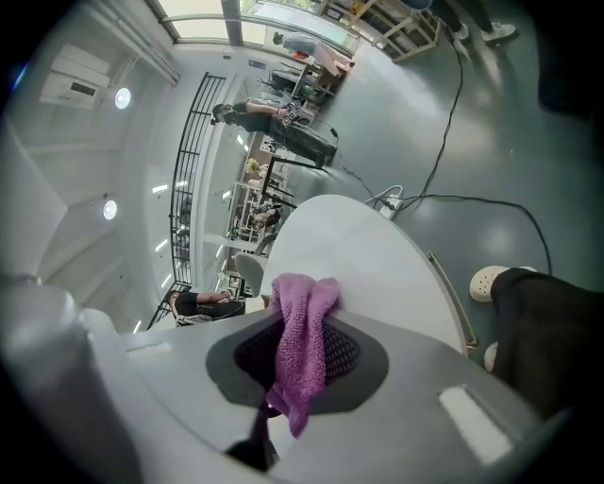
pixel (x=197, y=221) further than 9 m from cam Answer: nope
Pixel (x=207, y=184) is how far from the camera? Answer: 3.91 m
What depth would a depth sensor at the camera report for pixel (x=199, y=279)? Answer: 5.14 m
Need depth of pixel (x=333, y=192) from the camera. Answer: 1.55 m
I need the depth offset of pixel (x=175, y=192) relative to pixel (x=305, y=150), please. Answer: 2.20 m
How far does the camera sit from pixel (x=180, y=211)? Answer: 4.25 m
